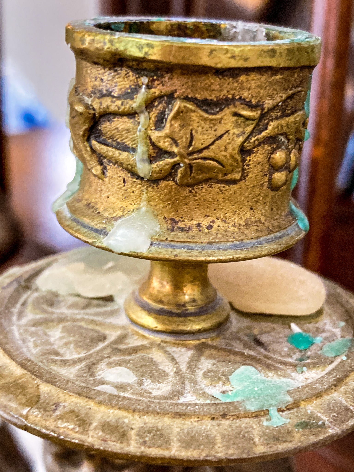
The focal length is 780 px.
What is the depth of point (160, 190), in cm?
9.3
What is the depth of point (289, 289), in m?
0.12
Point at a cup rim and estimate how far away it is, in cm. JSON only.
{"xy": [192, 46], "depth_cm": 8.5}
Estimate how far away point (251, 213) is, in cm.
9.4
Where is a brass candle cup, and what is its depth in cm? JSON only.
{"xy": [187, 152], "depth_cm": 9.0}
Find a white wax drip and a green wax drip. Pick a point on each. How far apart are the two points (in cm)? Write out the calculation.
White wax drip: pixel (142, 133), depth ≈ 9.0 cm
Green wax drip: pixel (259, 392), depth ≈ 9.6 cm
Difference in the image plane ≈ 3.4 cm
Depth difference = 9.6 − 9.0 = 0.6 cm
Total distance = √(difference in the image plane² + depth difference²) = √(3.4² + 0.6²) = 3.5 cm
